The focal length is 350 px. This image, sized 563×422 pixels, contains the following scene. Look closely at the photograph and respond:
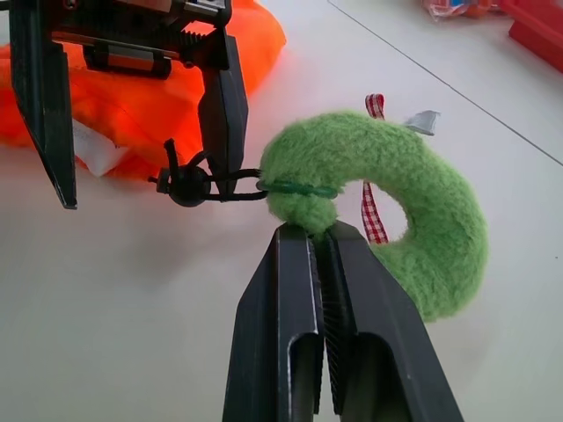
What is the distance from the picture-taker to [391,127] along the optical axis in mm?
96

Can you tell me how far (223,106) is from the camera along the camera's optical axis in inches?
5.92

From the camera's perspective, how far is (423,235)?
0.097 m

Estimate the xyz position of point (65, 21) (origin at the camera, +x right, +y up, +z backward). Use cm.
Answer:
(-8.0, 7.2, -13.0)

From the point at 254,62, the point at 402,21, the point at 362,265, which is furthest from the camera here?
the point at 402,21

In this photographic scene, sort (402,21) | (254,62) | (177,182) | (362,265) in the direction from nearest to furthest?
(362,265), (177,182), (254,62), (402,21)

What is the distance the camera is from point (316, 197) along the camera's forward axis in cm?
9.0

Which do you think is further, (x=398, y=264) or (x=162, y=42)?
(x=162, y=42)

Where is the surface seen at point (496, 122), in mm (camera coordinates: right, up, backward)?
(169, 68, -263)

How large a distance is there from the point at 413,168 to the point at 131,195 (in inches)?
5.43

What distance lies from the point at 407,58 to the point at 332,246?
0.965 ft

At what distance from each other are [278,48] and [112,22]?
0.153 m

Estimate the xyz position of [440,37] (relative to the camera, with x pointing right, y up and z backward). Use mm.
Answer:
(169, 180, -355)

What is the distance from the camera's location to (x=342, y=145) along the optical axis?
0.091 metres

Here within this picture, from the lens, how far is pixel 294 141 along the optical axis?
91 mm

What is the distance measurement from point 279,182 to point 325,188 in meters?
0.012

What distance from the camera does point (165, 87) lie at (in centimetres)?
18.7

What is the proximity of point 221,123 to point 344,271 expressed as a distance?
0.329 feet

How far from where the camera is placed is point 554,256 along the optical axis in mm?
184

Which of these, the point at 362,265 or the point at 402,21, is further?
the point at 402,21

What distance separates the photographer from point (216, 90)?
15.4 cm

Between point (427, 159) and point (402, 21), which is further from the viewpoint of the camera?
point (402, 21)

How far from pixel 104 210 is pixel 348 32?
284 mm
